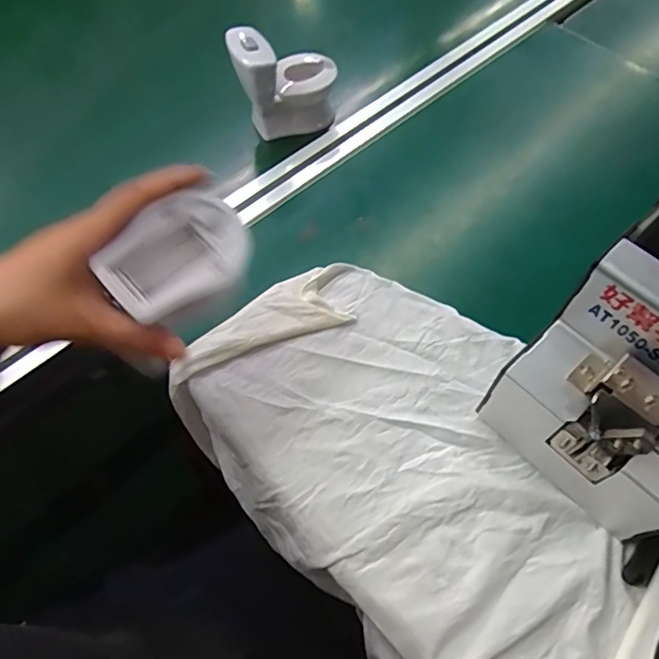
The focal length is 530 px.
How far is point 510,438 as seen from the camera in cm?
38.5

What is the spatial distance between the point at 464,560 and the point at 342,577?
0.082 meters

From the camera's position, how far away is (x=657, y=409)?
0.959 ft

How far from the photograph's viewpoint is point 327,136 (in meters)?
0.548

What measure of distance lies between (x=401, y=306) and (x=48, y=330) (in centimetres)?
26.7

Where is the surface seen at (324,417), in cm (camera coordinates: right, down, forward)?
(-0.4, 6.7, 39.7)

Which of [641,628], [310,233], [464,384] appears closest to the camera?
[641,628]

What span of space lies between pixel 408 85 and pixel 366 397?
370 mm

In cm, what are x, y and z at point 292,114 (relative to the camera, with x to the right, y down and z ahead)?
(-3.8, -22.0, 53.8)

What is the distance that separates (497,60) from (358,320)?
37.1 cm

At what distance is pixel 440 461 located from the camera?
37.8cm

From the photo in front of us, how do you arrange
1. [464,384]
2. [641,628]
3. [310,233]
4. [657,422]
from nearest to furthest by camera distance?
1. [657,422]
2. [641,628]
3. [464,384]
4. [310,233]

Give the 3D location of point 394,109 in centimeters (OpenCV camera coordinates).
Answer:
(6.9, -23.4, 56.0)

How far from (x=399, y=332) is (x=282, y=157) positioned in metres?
0.228

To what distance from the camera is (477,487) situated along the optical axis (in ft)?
1.196

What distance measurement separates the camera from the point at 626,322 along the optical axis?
30.4 cm

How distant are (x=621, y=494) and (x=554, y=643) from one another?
10.5cm

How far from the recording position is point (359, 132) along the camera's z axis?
547 mm

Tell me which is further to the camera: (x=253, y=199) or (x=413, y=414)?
(x=253, y=199)

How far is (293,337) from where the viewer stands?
16.98 inches

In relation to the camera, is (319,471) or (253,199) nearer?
(319,471)

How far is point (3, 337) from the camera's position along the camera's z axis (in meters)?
0.294
